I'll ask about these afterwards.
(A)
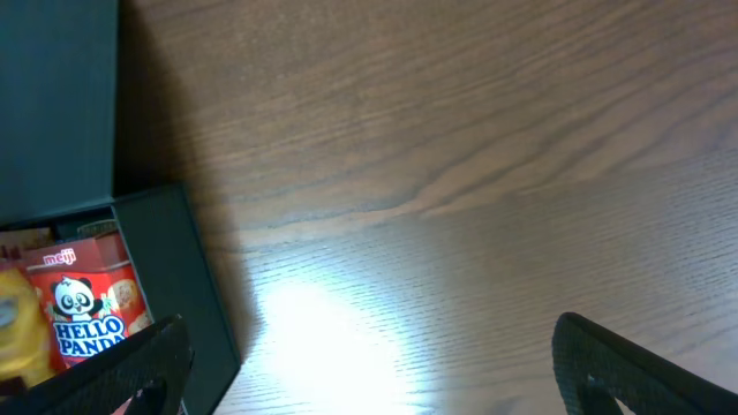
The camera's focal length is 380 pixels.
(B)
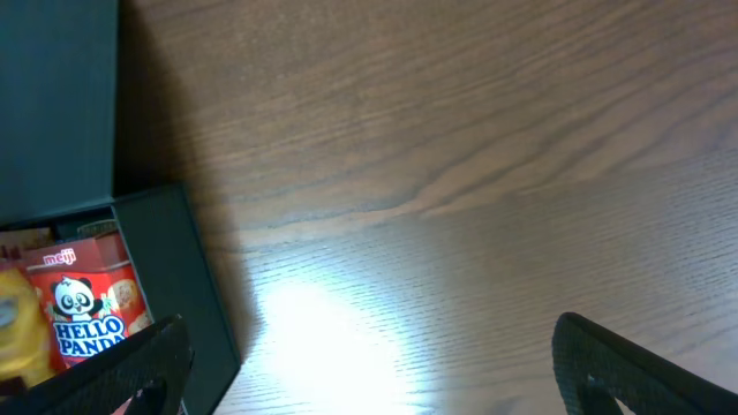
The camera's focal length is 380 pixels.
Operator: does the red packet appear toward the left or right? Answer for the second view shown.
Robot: left
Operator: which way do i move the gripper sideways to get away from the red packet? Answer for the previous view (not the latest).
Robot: right
